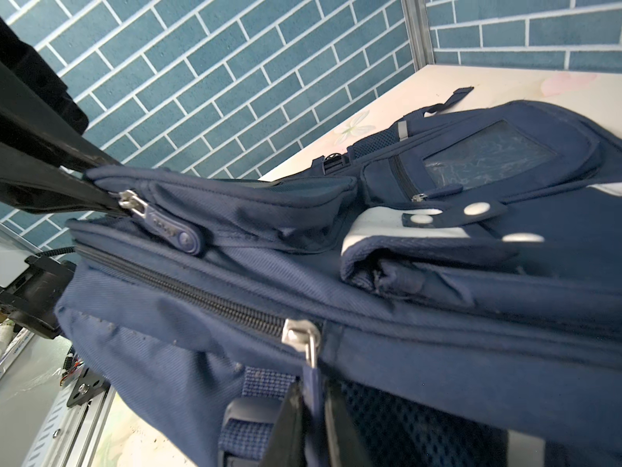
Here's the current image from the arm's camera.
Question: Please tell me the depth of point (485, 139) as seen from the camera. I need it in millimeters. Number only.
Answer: 272

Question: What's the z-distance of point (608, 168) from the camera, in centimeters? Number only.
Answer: 20.7

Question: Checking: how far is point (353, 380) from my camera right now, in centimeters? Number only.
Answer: 8.2

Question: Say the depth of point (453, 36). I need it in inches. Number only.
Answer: 21.6

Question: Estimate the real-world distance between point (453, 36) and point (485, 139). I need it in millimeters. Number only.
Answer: 412

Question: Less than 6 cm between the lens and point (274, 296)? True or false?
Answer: false

